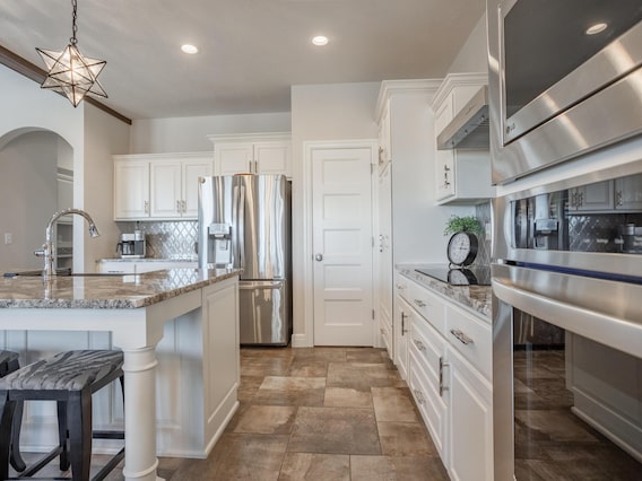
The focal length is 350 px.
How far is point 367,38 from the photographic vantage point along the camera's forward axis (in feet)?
9.78

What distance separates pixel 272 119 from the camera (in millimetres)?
4666

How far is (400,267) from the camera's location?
281cm

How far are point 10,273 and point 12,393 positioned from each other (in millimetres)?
1447

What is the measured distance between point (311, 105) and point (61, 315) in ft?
10.6

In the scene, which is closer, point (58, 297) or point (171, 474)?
point (58, 297)

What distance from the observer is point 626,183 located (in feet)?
1.54

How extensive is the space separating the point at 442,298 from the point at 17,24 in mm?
3731

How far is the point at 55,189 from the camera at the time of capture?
193 inches

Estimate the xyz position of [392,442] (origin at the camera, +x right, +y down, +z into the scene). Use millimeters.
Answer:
(396, 1110, 1933)

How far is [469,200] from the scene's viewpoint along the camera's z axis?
2599 mm

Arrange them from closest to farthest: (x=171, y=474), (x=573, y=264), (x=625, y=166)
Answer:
(x=625, y=166)
(x=573, y=264)
(x=171, y=474)

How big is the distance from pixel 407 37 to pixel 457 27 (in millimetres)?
393

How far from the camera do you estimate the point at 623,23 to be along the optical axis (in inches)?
18.5

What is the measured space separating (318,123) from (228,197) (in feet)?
4.11

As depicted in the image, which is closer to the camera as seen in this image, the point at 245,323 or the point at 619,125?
the point at 619,125

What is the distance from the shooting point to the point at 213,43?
3.03 metres

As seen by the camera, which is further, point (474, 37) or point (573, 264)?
point (474, 37)

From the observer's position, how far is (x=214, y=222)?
379cm

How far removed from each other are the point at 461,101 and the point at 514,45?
1719 mm

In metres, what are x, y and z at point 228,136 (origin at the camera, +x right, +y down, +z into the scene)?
(-1.08, -1.23, 4.14)

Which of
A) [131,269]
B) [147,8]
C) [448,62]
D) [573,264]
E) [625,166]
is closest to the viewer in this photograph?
[625,166]

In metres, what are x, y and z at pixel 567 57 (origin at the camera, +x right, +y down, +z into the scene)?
(0.42, -0.31, 0.59)
